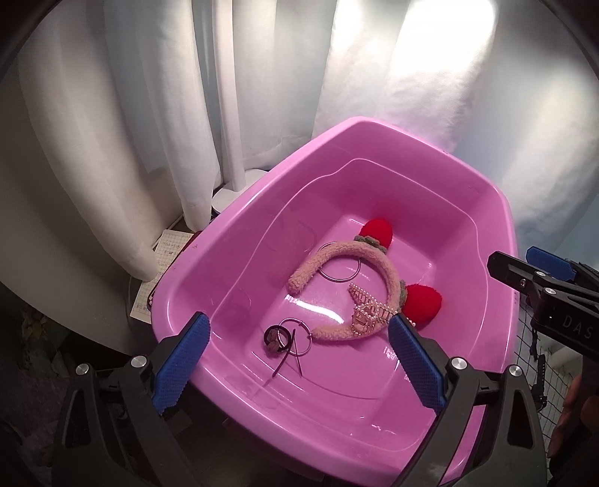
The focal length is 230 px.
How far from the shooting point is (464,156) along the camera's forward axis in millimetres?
281

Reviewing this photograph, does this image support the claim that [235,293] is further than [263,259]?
No

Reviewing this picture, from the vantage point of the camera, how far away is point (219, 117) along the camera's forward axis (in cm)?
29.0

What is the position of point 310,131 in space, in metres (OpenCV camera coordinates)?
(0.023, -0.253, 0.443)

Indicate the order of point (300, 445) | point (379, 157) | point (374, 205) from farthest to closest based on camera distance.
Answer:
point (374, 205) → point (379, 157) → point (300, 445)

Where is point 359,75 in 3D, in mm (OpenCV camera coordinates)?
(97, -285, 284)

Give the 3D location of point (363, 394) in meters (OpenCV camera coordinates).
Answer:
(0.084, 0.189, 0.250)

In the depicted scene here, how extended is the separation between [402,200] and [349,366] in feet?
0.850

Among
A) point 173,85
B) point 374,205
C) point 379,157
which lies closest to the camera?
point 173,85

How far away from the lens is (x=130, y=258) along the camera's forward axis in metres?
0.267

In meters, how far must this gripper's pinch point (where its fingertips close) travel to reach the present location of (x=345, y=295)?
0.212

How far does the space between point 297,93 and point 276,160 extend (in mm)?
152

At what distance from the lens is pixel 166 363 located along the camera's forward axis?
0.218 feet

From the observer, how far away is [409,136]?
26.0 centimetres

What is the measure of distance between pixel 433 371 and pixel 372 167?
31.6cm

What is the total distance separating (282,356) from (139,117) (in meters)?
0.375

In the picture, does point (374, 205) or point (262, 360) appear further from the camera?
point (374, 205)

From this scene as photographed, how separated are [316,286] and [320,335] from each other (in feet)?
0.258

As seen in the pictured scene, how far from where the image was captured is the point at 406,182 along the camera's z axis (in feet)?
1.015

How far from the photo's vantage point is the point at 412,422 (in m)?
0.160

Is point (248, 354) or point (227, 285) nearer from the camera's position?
point (227, 285)

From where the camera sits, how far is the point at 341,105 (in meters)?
0.326

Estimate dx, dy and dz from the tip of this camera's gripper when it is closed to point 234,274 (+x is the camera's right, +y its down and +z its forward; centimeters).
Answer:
(-5.7, -1.3, 6.3)

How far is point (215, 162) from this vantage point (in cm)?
34.0

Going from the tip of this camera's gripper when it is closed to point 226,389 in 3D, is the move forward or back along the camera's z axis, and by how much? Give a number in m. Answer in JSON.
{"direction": "back", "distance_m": 0.032}

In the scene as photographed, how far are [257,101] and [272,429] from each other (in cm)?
39.4

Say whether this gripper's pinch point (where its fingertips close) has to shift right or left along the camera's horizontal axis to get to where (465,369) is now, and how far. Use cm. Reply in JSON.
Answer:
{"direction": "right", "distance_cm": 6.0}
